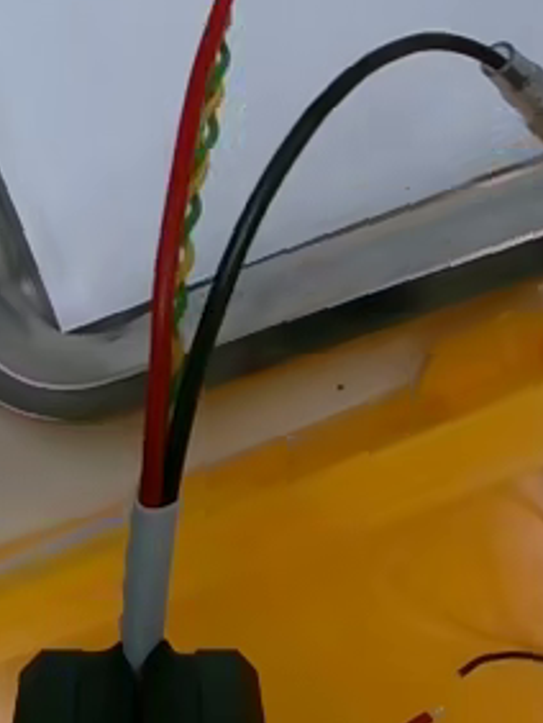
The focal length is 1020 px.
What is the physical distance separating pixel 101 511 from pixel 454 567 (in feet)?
0.33

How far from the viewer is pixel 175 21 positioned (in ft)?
0.81

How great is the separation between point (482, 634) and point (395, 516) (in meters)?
0.10

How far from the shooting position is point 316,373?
282mm

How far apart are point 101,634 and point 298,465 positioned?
7.1 cm

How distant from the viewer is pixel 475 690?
0.31m

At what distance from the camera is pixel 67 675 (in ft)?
0.33

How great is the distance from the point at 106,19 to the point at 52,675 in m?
0.19

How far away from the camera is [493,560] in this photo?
0.30 meters

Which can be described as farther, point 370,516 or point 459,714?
point 459,714

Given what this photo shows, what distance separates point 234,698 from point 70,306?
184 millimetres

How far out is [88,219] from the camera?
26.6 cm

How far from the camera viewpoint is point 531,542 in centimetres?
29.7

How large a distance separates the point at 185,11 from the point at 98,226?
2.42 inches

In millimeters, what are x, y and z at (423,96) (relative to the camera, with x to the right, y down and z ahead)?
(39, -67, 255)

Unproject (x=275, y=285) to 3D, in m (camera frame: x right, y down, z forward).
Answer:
(0.001, -0.020, 0.259)

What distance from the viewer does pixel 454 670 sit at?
31.0cm

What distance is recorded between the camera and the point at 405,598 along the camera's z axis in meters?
0.30

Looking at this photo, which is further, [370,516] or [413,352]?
[413,352]

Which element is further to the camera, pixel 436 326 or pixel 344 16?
pixel 436 326

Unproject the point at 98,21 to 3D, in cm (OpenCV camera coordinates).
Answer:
(-4.4, -8.7, 24.7)

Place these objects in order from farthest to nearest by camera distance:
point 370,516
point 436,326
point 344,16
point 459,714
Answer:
point 459,714 > point 436,326 > point 344,16 > point 370,516

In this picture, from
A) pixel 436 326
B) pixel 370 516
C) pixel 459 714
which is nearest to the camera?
pixel 370 516
